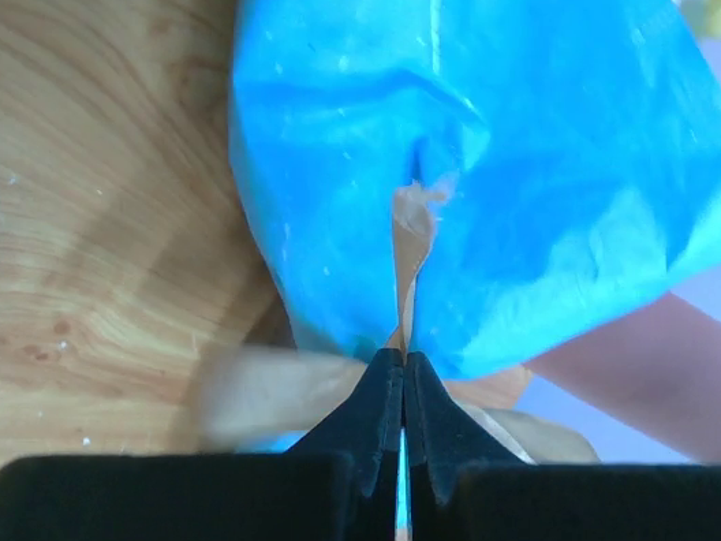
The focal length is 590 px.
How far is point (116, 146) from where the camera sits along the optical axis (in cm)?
19.0

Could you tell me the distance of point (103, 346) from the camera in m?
0.222

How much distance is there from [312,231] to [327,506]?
17.6 cm

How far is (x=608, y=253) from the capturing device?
0.204 m

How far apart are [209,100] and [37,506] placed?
0.189m

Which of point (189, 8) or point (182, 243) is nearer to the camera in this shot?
point (189, 8)

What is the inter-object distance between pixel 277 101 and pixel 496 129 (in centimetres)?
8.0

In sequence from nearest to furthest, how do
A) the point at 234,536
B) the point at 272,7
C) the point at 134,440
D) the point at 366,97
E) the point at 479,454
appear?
the point at 234,536 < the point at 479,454 < the point at 272,7 < the point at 366,97 < the point at 134,440

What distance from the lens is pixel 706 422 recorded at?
403 millimetres

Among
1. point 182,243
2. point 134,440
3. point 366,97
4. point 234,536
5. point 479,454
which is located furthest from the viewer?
point 134,440

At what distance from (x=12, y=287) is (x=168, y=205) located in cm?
5.5

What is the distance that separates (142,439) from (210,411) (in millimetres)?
31

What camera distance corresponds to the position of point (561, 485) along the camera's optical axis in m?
0.032

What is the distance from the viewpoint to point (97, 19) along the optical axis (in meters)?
0.167

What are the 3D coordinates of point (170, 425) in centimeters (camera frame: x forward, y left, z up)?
(27.2, 8.6, -7.0)

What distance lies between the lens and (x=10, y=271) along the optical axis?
0.184 meters

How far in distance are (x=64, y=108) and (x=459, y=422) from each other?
145mm

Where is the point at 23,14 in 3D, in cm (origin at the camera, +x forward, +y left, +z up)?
(15.4, 8.4, 6.4)

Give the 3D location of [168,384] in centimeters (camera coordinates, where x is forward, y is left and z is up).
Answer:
(25.9, 8.2, -4.9)

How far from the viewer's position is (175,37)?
18.6 cm

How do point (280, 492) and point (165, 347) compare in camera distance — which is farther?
point (165, 347)

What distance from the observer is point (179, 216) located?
8.67 inches

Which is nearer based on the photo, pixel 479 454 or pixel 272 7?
pixel 479 454
